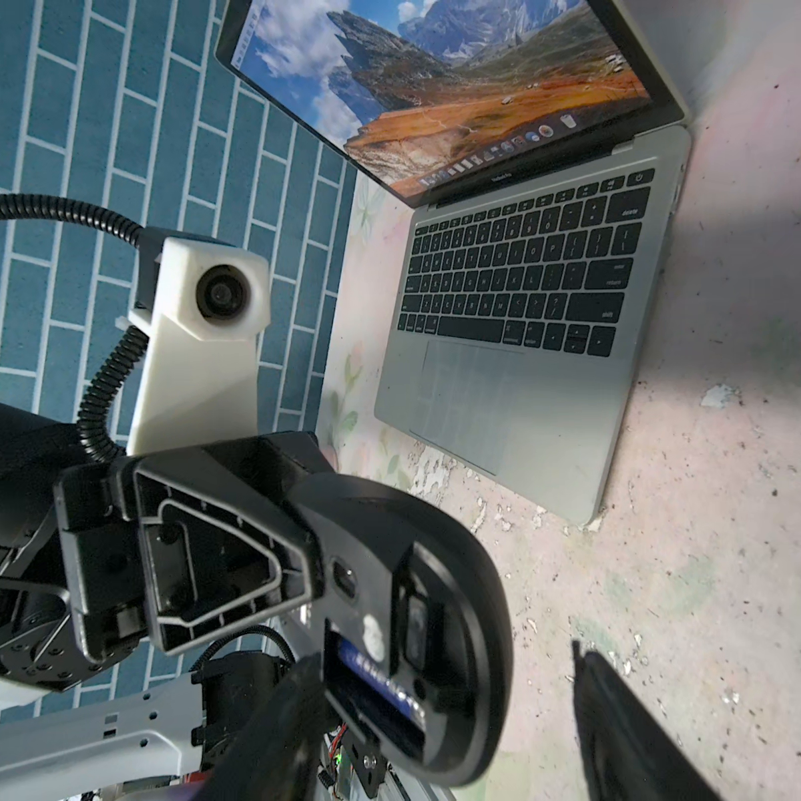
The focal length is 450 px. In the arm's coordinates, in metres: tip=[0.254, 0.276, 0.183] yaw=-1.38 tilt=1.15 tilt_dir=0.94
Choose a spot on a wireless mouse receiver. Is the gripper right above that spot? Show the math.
Wireless mouse receiver: at (416, 625)
Where the gripper would land: (441, 671)
Error right in the image ≈ -0.003 m
Error up in the image ≈ 0.009 m
Image right, in the arm's axes = (cos(yaw), sin(yaw)) = (cos(-1.38), sin(-1.38)) = (0.190, -0.982)
Image up, in the arm's axes = (-sin(yaw), cos(yaw)) = (0.982, 0.190)
Move = error right * image right + error up * image up = -0.003 * (0.190, -0.982) + 0.009 * (0.982, 0.190) = (0.008, 0.005) m
Target = tip + move = (0.254, 0.276) + (0.008, 0.005) = (0.262, 0.281) m
Distance to move = sqrt(0.008^2 + 0.005^2) = 0.009 m
Lined up (within 0.02 m)? 0.009 < 0.02, so yes
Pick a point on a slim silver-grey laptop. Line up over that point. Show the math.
Slim silver-grey laptop: at (518, 416)
Where the gripper would land: (441, 671)
Error right in the image ≈ -0.137 m (measured in the arm's xy plane; from this camera angle, the point appears right of the landing spot)
Error up in the image ≈ 0.108 m
Image right, in the arm's axes = (cos(yaw), sin(yaw)) = (cos(-1.38), sin(-1.38)) = (0.190, -0.982)
Image up, in the arm's axes = (-sin(yaw), cos(yaw)) = (0.982, 0.190)
Move = error right * image right + error up * image up = -0.137 * (0.190, -0.982) + 0.108 * (0.982, 0.190) = (0.080, 0.155) m
Target = tip + move = (0.254, 0.276) + (0.080, 0.155) = (0.334, 0.431) m
Distance to move = sqrt(0.080^2 + 0.155^2) = 0.174 m
Lined up before moving (within 0.02 m)? 0.174 >= 0.02, so no
